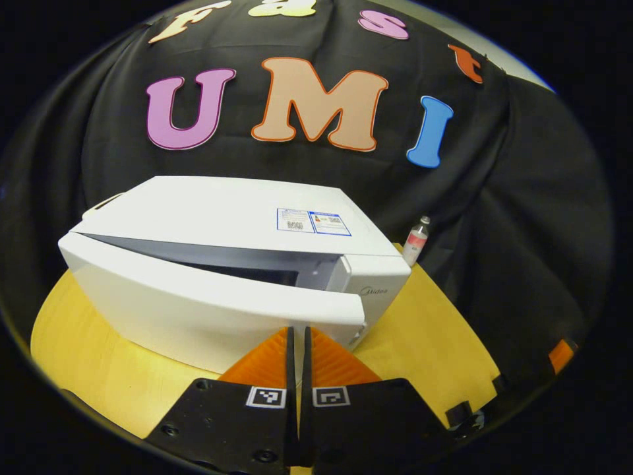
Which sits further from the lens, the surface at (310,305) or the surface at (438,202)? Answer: The surface at (438,202).
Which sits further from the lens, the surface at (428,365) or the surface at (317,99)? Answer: The surface at (317,99).
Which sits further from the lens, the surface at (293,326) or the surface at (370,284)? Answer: The surface at (370,284).
